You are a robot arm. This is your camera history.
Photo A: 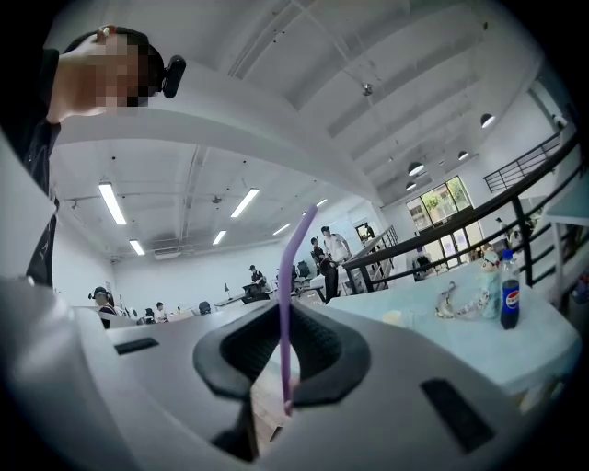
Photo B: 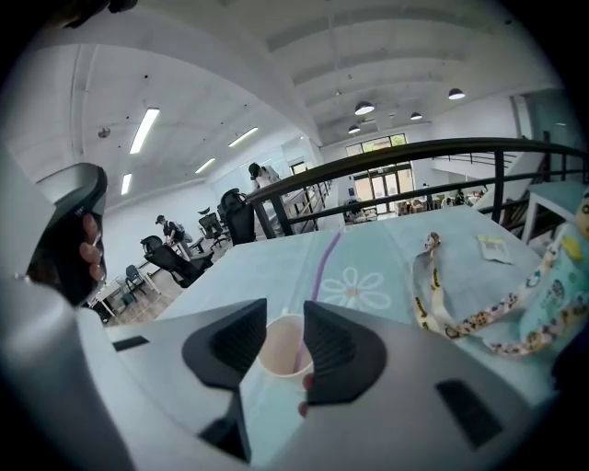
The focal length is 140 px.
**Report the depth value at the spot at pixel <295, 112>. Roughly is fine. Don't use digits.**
Two hundred fifteen centimetres

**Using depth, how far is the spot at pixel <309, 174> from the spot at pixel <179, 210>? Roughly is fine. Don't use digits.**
Five hundred seventy-seven centimetres

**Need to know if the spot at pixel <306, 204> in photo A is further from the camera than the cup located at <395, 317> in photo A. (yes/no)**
Yes

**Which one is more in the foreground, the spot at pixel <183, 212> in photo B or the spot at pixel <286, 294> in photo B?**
The spot at pixel <286, 294> in photo B

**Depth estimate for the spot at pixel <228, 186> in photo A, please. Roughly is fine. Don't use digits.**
Three hundred forty-eight centimetres

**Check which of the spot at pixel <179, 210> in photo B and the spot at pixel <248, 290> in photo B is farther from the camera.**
The spot at pixel <179, 210> in photo B

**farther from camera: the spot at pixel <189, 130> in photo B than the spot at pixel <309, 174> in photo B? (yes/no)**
Yes

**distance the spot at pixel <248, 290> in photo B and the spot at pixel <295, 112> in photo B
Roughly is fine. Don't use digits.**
Three hundred six centimetres

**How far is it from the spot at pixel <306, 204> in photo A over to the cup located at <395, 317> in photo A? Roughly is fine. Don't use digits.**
Six hundred nineteen centimetres

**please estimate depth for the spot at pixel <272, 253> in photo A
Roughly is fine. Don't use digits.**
Six hundred seventy centimetres

